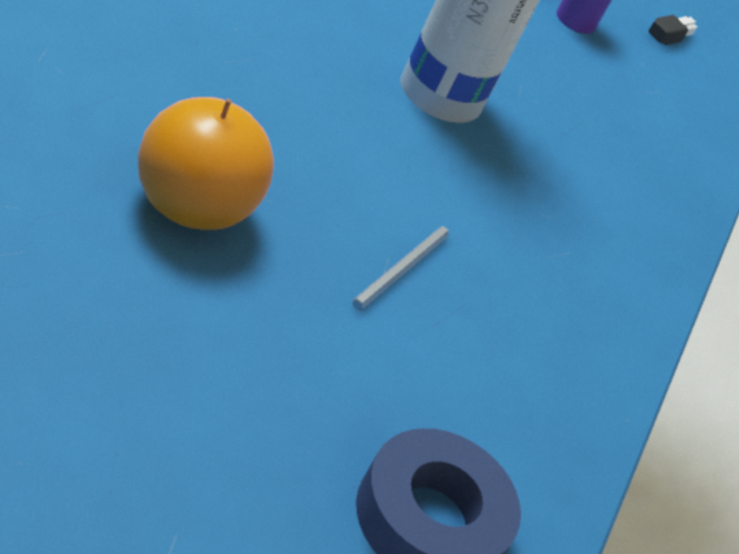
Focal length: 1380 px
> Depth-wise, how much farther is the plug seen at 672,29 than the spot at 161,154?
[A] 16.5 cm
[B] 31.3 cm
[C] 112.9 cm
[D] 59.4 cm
B
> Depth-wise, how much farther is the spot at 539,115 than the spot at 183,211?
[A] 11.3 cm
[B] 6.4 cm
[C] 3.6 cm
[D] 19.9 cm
D
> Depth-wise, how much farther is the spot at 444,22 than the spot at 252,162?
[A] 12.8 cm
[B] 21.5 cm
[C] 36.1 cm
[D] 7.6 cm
A
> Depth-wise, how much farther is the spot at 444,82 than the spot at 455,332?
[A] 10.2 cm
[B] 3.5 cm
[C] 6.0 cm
A
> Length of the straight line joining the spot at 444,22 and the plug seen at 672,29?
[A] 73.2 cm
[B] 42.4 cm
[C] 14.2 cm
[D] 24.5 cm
D
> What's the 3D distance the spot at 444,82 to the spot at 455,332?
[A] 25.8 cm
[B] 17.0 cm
B
